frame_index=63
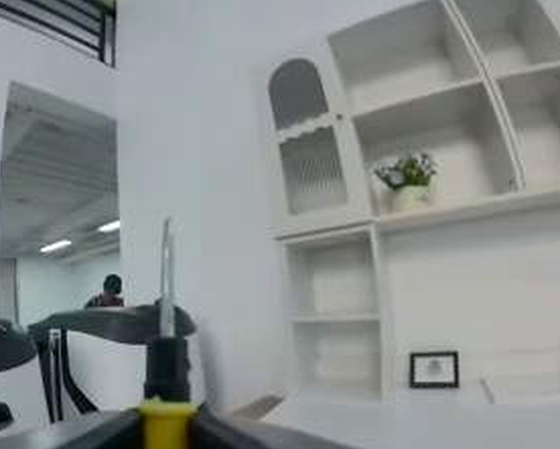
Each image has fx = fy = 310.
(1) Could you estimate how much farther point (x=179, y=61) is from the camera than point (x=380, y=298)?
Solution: 0.80 meters
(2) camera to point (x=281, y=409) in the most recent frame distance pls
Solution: 0.80 meters
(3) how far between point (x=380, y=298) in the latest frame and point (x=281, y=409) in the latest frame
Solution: 0.41 meters
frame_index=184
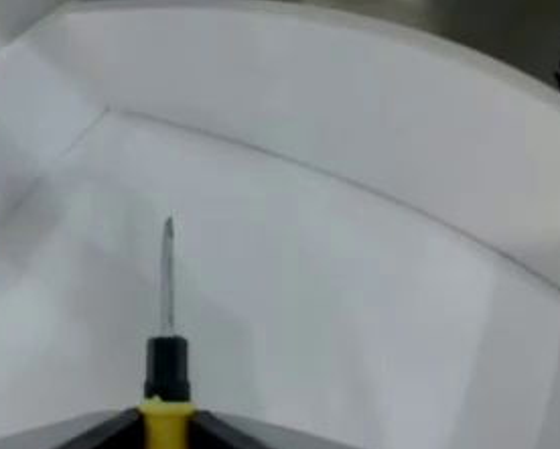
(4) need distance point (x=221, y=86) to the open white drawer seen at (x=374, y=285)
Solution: 0.12 meters
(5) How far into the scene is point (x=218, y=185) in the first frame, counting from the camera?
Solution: 1.41 meters
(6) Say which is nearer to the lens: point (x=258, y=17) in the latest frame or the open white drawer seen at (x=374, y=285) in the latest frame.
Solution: point (x=258, y=17) in the latest frame
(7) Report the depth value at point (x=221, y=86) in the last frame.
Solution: 0.15 meters
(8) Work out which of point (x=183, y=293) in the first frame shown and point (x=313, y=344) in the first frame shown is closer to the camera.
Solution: point (x=313, y=344) in the first frame shown
